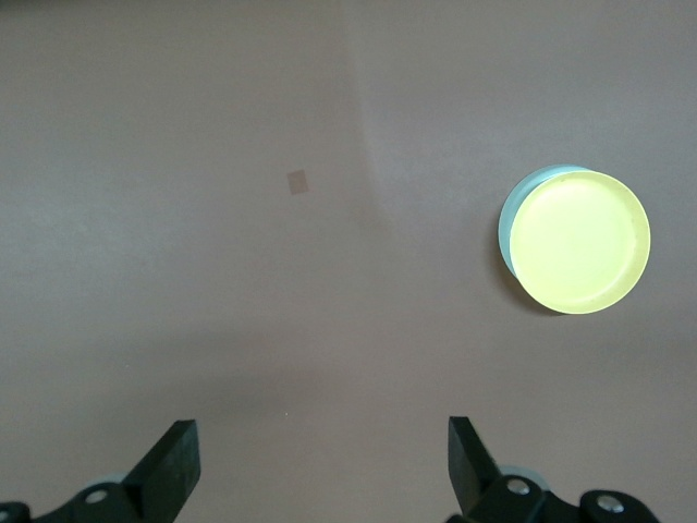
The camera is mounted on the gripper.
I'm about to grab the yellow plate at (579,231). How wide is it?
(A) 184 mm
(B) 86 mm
A
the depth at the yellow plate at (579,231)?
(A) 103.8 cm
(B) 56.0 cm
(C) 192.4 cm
B
